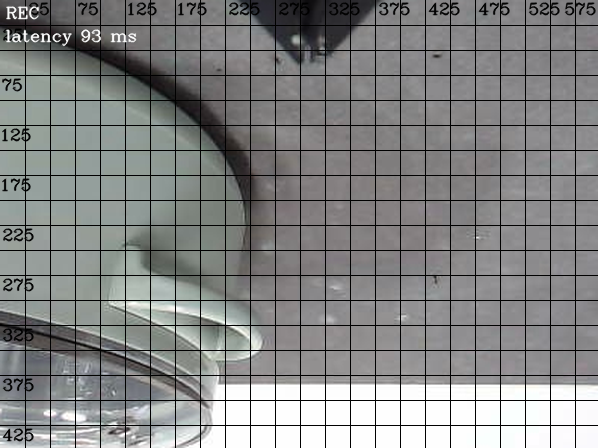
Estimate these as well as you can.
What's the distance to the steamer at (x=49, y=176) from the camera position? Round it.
10 inches

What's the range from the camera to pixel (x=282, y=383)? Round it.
30 inches

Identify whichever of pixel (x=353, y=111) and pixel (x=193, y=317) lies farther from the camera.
Pixel (x=353, y=111)

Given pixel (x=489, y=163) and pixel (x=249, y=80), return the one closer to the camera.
Pixel (x=249, y=80)

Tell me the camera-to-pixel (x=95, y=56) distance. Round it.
12 inches

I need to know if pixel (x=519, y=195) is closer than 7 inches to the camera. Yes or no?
No

